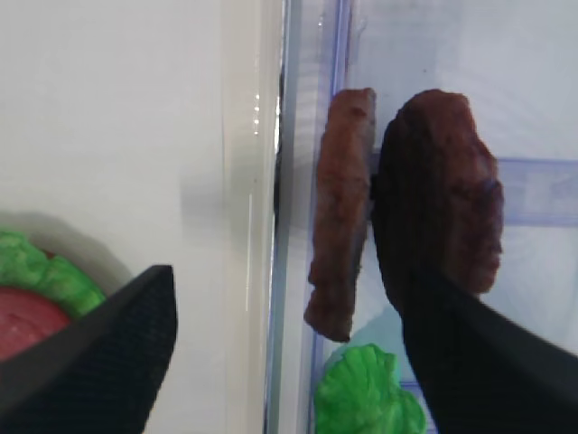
farther from viewpoint the outer patty at (442,200) vs the point at (513,195): the point at (513,195)
the point at (313,188) depth from viewpoint: 216 millimetres
line length the point at (313,188) to the outer patty at (442,200): 93 millimetres
